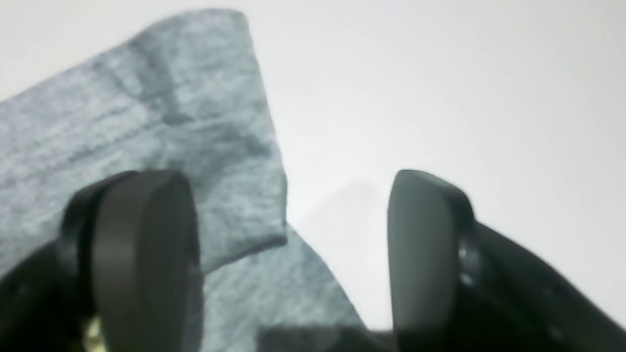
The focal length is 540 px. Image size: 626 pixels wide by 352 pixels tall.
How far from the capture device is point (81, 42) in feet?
0.439

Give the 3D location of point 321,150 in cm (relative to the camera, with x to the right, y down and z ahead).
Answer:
(0.2, -0.6, 12.9)

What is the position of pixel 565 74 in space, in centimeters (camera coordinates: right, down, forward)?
(6.0, -2.4, 13.1)

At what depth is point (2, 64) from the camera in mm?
133

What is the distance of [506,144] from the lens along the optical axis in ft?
0.422

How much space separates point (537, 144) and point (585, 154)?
0.038 ft

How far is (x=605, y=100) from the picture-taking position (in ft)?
0.425

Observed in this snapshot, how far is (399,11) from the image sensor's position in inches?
5.32

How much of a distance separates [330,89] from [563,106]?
5.6 centimetres

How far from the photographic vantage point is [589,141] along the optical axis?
0.128 metres

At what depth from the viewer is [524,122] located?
129mm

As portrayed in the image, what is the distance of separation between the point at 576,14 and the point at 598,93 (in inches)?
0.78

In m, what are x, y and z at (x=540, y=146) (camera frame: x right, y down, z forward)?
(0.054, -0.007, 0.128)

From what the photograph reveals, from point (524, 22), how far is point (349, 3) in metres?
0.042

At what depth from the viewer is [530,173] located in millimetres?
127

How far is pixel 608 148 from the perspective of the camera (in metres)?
0.128
